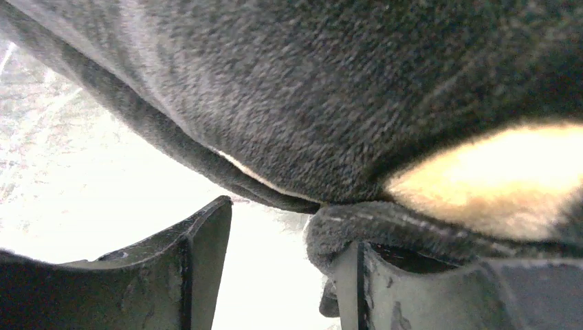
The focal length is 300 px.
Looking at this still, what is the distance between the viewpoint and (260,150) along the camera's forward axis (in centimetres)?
9.4

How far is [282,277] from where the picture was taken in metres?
0.286

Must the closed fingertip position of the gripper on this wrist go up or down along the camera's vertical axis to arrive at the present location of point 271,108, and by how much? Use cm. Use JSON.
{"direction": "up", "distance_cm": 3.4}

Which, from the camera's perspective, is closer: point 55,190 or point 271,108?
point 271,108

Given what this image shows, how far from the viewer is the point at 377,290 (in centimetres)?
6.6

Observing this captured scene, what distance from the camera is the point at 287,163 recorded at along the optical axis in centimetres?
9.3

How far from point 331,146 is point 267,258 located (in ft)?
0.738

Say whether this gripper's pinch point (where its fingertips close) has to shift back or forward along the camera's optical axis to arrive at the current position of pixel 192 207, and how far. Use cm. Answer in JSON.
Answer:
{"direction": "forward", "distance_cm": 14.2}

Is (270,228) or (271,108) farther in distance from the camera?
(270,228)

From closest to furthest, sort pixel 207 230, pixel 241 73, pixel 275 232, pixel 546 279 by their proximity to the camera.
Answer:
pixel 546 279 < pixel 241 73 < pixel 207 230 < pixel 275 232

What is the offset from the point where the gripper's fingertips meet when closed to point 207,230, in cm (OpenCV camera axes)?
(-2.4, 0.6, -4.2)

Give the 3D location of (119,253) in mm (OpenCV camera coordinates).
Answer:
(-47, 24, 80)

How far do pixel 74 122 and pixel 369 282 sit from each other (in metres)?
0.341

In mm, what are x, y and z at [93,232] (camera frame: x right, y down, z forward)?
(-197, 66, 295)

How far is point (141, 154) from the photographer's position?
296mm

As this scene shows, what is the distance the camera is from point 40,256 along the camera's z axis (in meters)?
0.296

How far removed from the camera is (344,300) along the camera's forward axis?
0.107 m

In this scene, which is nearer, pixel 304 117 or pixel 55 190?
pixel 304 117

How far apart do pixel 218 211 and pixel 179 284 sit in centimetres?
4.4

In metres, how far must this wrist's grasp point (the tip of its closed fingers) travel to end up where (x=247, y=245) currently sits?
0.156

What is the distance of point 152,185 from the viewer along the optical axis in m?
0.294

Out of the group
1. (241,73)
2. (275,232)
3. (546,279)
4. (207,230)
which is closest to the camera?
(546,279)

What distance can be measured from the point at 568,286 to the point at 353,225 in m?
0.066

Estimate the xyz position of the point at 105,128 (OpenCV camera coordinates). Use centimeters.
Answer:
(-18.9, -3.9, 30.0)

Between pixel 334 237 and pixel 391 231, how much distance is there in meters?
0.022

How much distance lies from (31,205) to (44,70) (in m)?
0.140

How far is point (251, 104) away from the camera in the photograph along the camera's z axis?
8.7 centimetres
